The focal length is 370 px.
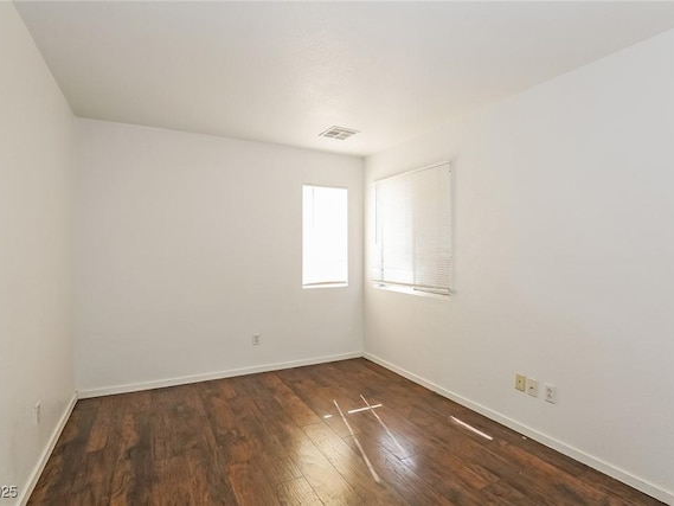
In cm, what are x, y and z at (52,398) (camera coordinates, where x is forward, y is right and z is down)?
(249, -193, 99)

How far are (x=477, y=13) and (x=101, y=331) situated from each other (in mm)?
3777

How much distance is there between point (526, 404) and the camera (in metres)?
2.75

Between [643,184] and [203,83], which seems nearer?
[643,184]

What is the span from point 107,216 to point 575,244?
151 inches

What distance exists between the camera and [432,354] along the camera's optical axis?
11.9 feet

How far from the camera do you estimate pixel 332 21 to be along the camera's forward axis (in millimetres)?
1918

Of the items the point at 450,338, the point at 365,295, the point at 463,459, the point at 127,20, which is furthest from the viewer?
the point at 365,295

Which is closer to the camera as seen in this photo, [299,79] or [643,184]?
[643,184]

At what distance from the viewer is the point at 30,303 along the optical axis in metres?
2.05

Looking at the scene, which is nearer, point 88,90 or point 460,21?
point 460,21

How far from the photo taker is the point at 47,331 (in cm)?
242

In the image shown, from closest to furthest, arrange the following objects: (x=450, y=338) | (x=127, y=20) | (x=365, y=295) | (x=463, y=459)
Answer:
(x=127, y=20)
(x=463, y=459)
(x=450, y=338)
(x=365, y=295)

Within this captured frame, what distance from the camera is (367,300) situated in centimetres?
468

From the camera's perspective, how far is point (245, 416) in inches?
119

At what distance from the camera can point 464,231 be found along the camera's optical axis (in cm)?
330

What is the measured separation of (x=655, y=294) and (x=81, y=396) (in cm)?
437

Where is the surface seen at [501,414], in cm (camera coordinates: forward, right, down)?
(294, 128, 125)

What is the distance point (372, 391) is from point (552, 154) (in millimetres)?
2501

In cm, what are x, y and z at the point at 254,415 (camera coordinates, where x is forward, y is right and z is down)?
(304, -68, 133)

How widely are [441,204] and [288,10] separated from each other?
221cm

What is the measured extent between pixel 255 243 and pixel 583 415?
3.19 m

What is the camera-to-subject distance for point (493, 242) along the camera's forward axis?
303 centimetres
